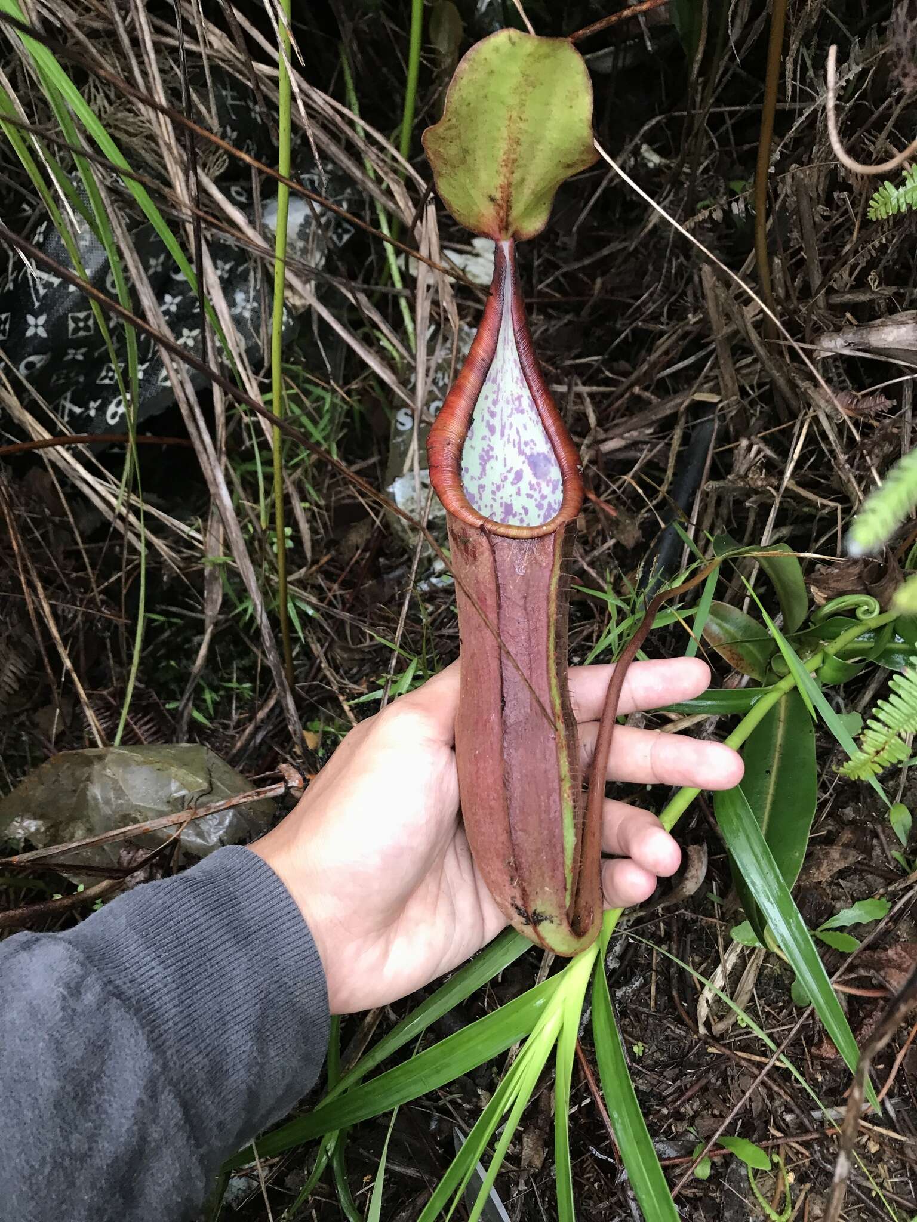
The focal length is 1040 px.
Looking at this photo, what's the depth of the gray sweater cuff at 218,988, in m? 0.357 m
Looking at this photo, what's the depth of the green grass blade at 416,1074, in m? 0.371 m
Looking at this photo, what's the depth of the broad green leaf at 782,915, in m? 0.365 m
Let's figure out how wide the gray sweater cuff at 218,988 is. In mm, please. 91 mm
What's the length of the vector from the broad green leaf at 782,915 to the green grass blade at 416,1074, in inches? 5.6 in
